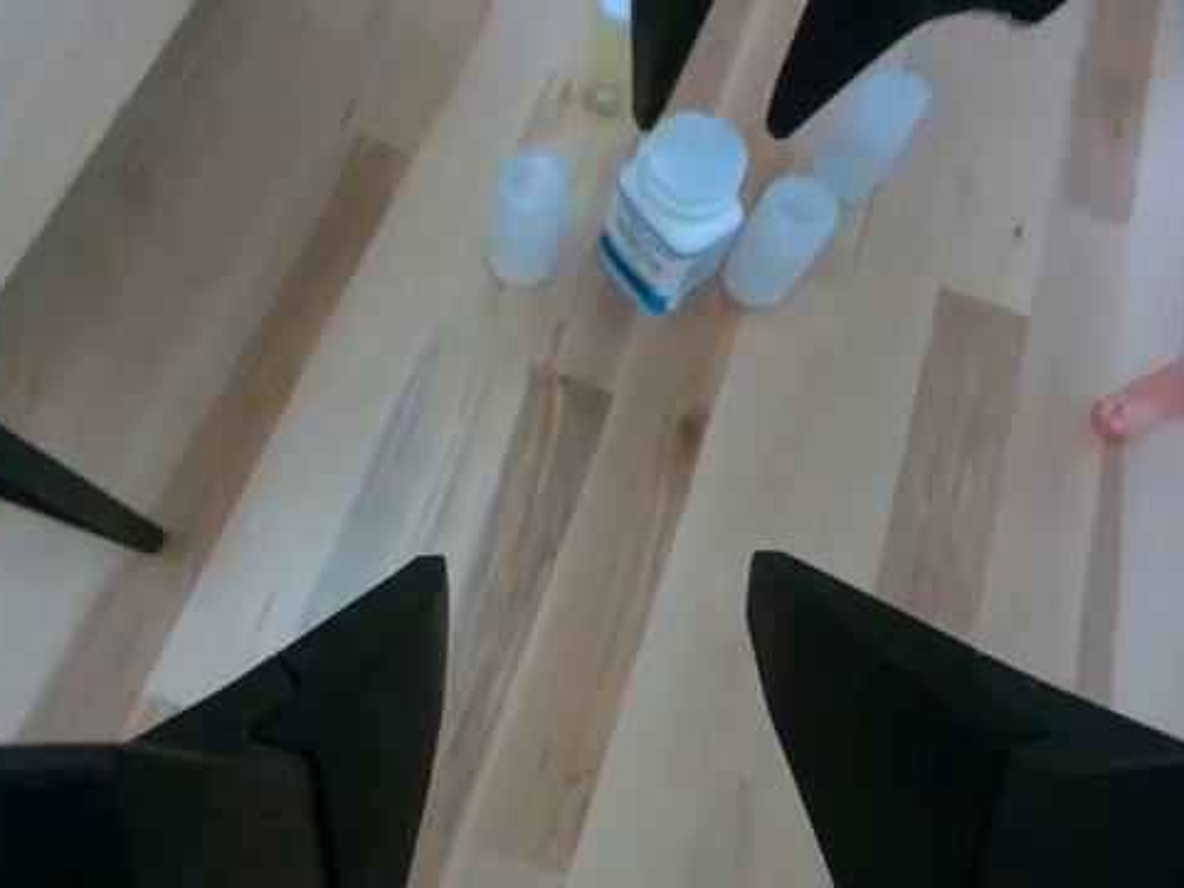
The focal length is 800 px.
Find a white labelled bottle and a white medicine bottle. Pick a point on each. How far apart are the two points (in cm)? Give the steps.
White labelled bottle: pixel (795, 218), depth ≈ 32.5 cm
White medicine bottle: pixel (674, 218), depth ≈ 31.2 cm
Gap in the image plane ≈ 5.2 cm
Depth gap = 32.5 - 31.2 = 1.3 cm
Distance = √(gap in the image plane² + depth gap²) = √(5.2² + 1.3²) = 5.4 cm
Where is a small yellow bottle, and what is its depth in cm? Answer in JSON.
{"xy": [608, 70], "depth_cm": 41.7}
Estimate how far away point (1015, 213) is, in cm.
40.9
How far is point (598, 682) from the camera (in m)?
0.318
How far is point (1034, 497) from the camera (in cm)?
35.8
